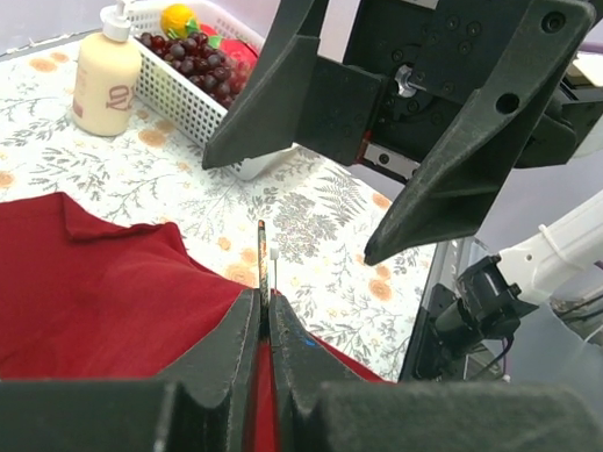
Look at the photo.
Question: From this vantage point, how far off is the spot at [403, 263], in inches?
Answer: 29.3 inches

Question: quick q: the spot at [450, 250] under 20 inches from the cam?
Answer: no

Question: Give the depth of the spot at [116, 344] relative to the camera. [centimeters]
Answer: 43.2 centimeters

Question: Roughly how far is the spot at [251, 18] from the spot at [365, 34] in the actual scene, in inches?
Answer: 25.9 inches

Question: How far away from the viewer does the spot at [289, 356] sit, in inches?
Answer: 3.6 inches

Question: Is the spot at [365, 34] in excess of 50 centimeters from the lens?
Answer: no

